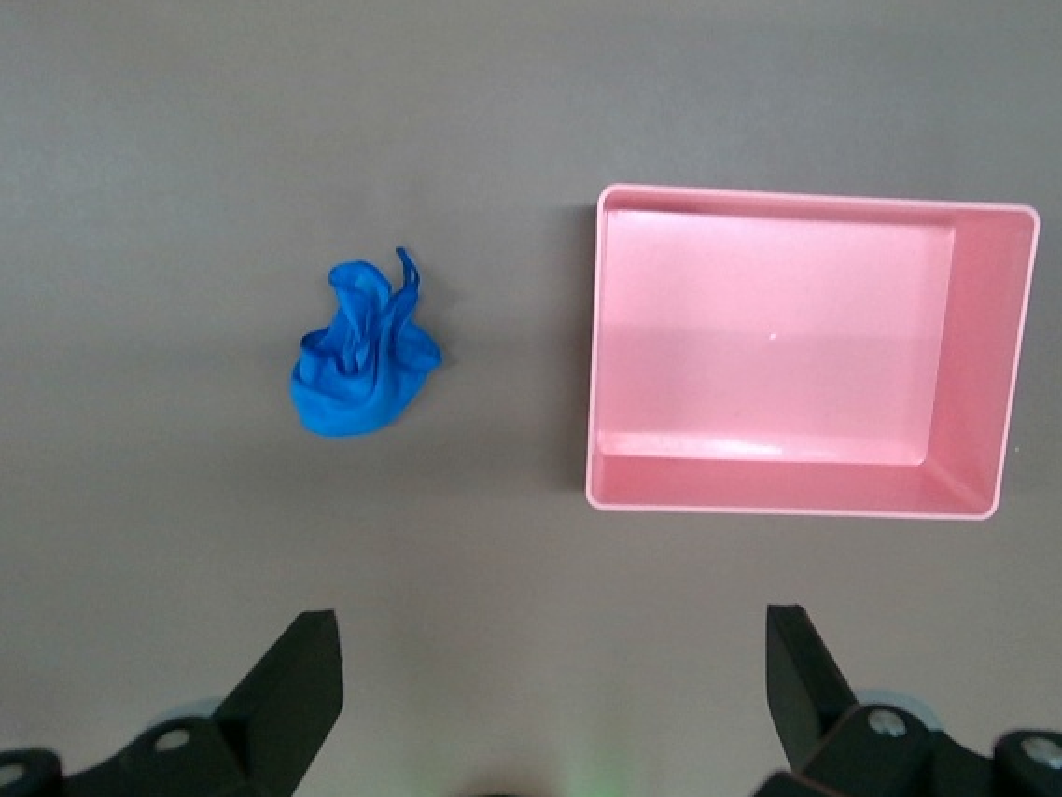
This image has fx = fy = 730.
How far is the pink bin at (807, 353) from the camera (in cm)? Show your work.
Actual span ~ 32.9 cm
Opposite edges: (594, 346), (1015, 363)
Span in pixels = sqrt((1015 - 594)**2 + (363 - 346)**2) = 421 px
Depth = focal length * actual span / span in pixels = 730 * 32.9 / 421 = 57.0 cm
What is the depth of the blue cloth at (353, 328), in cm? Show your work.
Actual span ~ 13.8 cm
Opposite edges: (336, 265), (380, 425)
Span in pixels = sqrt((380 - 336)**2 + (425 - 265)**2) = 166 px
Depth = focal length * actual span / span in pixels = 730 * 13.8 / 166 = 60.7 cm
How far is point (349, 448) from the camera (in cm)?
63.4
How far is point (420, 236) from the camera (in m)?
0.601
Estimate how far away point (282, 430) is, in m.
0.629
